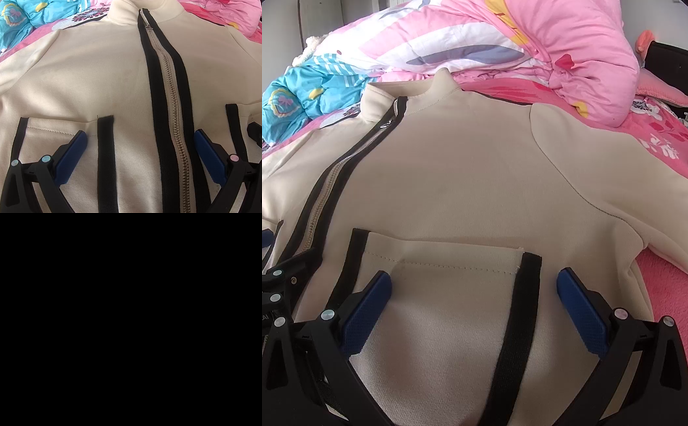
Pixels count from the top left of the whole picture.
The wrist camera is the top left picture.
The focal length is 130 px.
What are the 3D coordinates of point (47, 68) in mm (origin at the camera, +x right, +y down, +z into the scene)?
(-121, -51, 154)

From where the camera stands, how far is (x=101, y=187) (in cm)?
8.6

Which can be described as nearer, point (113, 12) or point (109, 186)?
point (109, 186)

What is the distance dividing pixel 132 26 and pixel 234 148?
25.4cm

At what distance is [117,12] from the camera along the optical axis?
0.224 metres

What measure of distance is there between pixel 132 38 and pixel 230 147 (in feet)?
0.645

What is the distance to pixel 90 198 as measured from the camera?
79mm

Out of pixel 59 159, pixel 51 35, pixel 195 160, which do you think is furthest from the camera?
pixel 51 35

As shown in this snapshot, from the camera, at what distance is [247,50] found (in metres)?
0.167

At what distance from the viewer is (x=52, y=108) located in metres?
0.124

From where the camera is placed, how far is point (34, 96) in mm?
131

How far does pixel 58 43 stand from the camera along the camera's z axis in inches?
7.95

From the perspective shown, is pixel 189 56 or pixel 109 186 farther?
pixel 189 56

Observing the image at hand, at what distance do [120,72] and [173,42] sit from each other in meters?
0.106

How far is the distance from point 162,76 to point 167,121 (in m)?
0.048

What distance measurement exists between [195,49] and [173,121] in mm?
124

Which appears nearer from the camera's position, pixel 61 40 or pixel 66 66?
pixel 66 66

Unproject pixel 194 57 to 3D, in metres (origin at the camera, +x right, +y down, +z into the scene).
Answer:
(0.083, -0.063, 0.148)

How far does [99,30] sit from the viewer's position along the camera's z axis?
0.223 meters

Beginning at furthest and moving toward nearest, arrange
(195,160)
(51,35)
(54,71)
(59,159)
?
(51,35) → (54,71) → (195,160) → (59,159)

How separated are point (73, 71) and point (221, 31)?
1.023 ft

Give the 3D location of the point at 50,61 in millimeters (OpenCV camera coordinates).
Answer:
(-129, -68, 168)

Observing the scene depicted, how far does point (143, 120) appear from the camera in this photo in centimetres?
11.1
